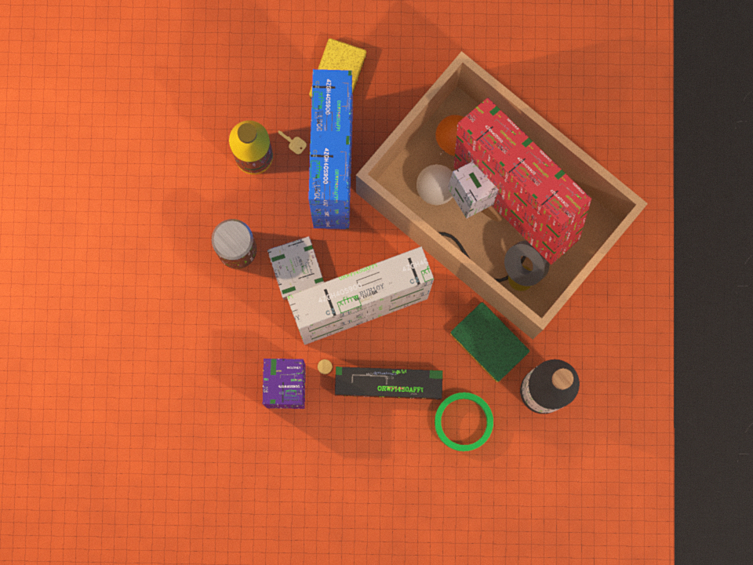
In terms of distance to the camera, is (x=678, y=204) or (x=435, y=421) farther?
(x=678, y=204)

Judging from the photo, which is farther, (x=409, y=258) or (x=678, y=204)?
(x=678, y=204)

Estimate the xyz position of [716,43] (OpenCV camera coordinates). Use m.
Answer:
(0.704, -0.494, 3.776)

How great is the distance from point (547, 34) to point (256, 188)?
554 mm

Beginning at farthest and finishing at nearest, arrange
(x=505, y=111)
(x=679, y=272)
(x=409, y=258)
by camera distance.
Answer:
(x=679, y=272) > (x=505, y=111) > (x=409, y=258)

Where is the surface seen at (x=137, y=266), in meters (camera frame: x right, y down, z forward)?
(-0.395, -0.027, 3.018)

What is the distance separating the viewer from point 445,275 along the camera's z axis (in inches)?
118.95

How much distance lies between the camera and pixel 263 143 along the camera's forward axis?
9.493 ft

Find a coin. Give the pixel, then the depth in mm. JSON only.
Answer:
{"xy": [325, 366], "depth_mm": 2999}

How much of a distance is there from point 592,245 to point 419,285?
407mm

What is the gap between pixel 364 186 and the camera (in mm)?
2906

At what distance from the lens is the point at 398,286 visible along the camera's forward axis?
2739mm

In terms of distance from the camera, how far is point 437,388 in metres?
2.96

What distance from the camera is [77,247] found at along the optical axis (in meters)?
3.02

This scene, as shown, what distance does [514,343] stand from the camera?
298.4cm

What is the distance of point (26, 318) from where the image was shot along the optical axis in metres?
3.01

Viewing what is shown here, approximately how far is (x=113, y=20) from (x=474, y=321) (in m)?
0.79

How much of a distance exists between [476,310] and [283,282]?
1.048 ft
